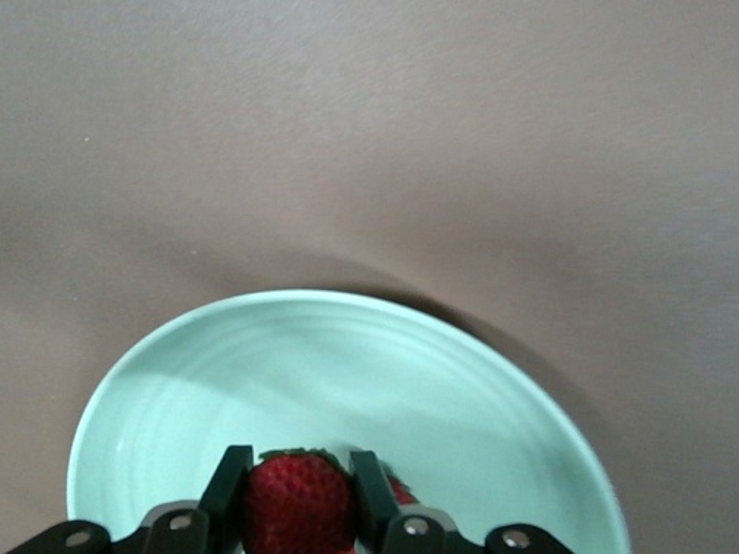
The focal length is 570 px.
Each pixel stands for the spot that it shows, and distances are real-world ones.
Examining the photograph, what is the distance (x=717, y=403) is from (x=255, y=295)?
0.499ft

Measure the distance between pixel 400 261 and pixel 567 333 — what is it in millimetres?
60

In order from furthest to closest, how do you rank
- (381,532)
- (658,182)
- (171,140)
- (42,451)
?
(42,451) → (171,140) → (658,182) → (381,532)

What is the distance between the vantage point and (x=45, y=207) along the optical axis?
208mm

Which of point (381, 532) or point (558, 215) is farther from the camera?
point (558, 215)

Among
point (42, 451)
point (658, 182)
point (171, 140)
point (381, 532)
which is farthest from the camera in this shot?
point (42, 451)

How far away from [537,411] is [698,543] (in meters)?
0.084

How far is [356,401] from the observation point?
0.201 meters

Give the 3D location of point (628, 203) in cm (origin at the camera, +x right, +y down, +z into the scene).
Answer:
(7.9, -2.2, 17.6)

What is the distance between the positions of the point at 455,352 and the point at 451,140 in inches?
2.61

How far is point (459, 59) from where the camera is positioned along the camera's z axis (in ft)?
0.572

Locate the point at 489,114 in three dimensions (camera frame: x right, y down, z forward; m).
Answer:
(0.037, -0.050, 0.177)

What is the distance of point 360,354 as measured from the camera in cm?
19.3

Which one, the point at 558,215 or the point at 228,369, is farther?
the point at 228,369

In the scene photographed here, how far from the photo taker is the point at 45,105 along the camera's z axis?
199 millimetres

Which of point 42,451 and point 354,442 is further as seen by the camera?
point 42,451

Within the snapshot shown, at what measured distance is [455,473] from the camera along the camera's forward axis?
0.201m

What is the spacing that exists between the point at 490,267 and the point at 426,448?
68mm

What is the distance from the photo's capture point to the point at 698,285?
0.179m

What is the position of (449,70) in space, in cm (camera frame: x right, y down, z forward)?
(2.4, -6.3, 17.5)

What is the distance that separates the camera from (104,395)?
194 millimetres

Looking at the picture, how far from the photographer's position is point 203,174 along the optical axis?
0.195 m

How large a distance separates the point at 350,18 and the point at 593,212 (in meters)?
0.096
